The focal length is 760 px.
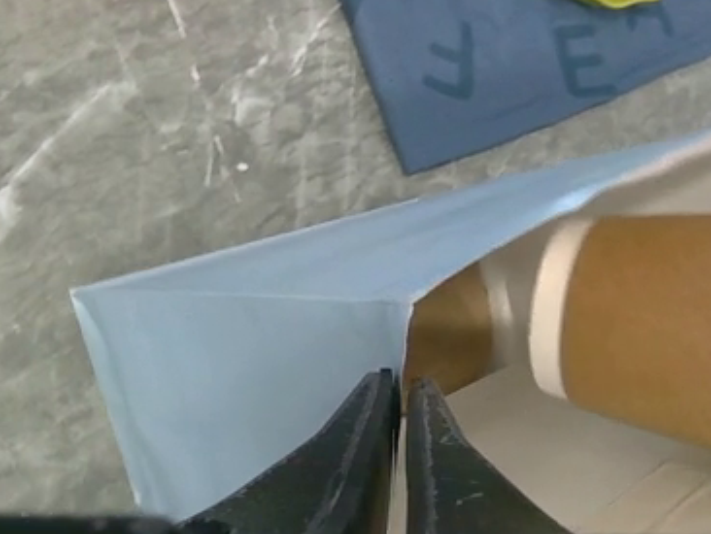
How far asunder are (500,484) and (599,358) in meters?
0.145

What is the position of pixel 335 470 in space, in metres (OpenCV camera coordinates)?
(-0.002, 0.025, 0.095)

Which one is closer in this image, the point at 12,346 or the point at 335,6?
the point at 12,346

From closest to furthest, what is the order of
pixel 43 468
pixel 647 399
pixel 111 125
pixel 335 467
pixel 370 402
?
pixel 335 467
pixel 370 402
pixel 647 399
pixel 43 468
pixel 111 125

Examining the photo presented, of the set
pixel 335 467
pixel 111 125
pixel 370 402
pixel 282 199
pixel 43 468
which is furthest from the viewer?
pixel 282 199

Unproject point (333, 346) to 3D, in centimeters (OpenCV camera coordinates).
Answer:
(-0.5, 1.8, 16.8)

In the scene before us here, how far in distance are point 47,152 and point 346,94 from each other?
6.81 inches

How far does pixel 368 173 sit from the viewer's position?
1.545 ft

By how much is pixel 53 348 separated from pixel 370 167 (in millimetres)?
206

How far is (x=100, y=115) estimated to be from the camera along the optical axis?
16.14 inches

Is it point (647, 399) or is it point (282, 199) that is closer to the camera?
point (647, 399)

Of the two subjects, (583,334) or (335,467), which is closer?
(335,467)

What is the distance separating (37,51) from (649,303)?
1.086 ft

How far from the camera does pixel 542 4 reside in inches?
21.43

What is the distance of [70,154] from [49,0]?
0.080 metres

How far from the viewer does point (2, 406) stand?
37.2 centimetres

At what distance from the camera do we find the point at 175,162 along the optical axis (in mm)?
423

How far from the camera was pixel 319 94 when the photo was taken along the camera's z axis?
1.524ft

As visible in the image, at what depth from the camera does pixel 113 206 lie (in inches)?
15.98

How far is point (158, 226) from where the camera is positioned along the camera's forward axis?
0.414m

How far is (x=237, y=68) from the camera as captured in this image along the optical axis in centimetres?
44.5

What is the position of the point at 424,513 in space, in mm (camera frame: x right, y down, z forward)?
(7, 27, 80)
